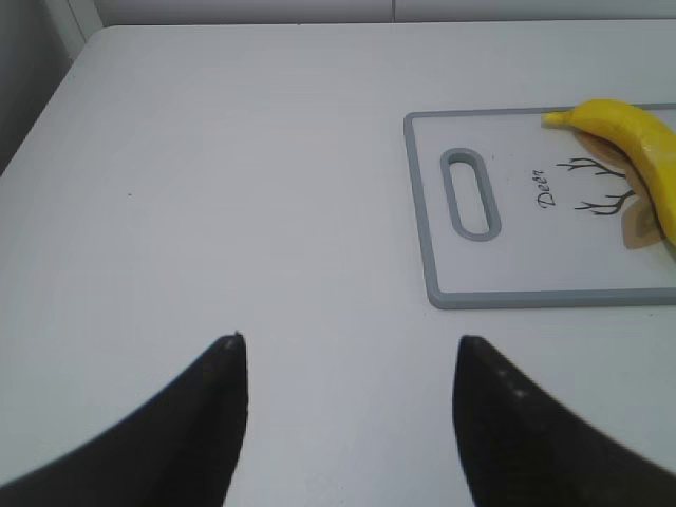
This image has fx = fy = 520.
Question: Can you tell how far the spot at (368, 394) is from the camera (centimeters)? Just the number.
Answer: 34.6

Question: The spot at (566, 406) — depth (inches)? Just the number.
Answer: 3.4

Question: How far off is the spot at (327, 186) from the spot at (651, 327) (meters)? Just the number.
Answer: 0.278

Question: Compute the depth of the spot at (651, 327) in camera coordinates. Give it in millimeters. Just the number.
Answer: 373

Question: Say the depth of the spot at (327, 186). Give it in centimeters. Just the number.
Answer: 47.5

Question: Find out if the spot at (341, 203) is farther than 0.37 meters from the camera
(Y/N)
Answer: Y

